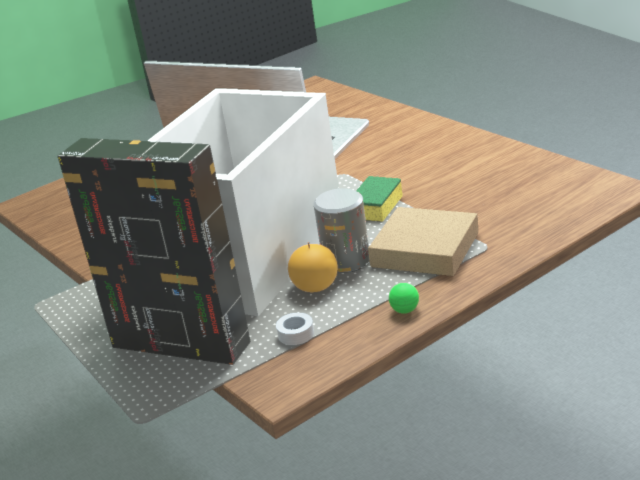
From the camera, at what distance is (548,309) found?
2595 mm

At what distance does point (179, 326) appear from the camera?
4.493ft

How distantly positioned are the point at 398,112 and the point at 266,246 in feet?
2.26

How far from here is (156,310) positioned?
53.97 inches

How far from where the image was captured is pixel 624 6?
13.604 ft

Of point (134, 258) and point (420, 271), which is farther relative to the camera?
point (420, 271)

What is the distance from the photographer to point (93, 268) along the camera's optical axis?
54.21 inches

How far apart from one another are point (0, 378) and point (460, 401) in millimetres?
1205

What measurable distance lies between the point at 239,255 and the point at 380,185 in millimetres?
368

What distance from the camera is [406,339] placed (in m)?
1.37

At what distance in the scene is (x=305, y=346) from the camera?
54.66 inches

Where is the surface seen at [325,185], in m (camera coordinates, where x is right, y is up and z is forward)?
(0.009, 0.087, 1.620)

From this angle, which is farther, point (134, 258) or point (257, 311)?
point (257, 311)

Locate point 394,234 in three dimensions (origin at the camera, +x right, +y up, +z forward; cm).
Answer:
(11.3, 0.8, 154.7)

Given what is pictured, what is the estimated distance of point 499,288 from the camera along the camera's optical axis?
4.760ft

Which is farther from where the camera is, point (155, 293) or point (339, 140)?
point (339, 140)

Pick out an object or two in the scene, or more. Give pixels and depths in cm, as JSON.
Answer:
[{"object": "box", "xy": [424, 241], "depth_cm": 151.6}]

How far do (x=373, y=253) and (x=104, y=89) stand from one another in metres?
3.25
